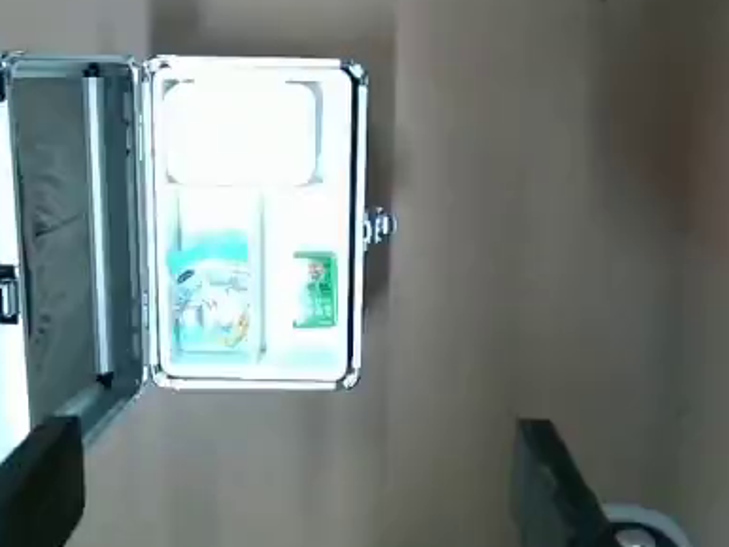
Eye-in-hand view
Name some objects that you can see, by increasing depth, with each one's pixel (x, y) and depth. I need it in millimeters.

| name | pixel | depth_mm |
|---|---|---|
| small green packet | [316, 270] | 572 |
| clear plastic packet | [212, 289] | 575 |

